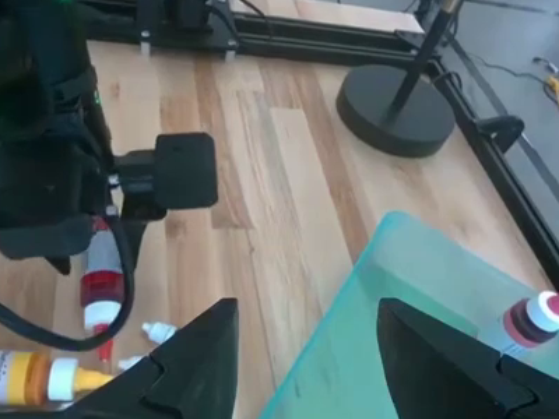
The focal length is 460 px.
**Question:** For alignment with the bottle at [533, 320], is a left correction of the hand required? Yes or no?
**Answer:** no

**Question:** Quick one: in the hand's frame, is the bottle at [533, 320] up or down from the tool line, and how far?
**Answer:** down 12.1 cm

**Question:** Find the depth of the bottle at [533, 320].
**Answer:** around 33.6 cm

